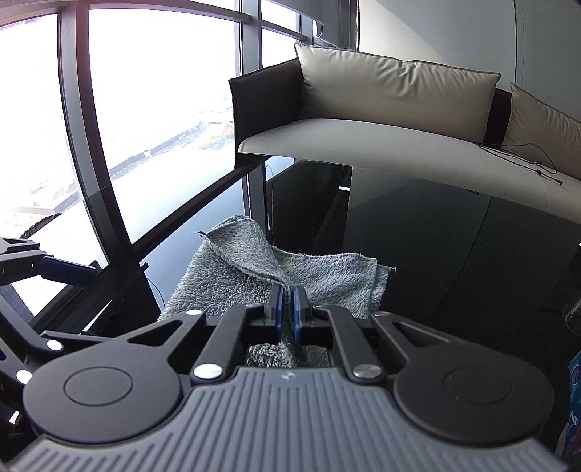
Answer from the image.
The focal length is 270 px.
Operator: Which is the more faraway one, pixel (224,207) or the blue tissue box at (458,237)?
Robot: This image doesn't seem to have a blue tissue box in it.
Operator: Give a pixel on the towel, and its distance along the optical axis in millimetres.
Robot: (327,276), 222 millimetres
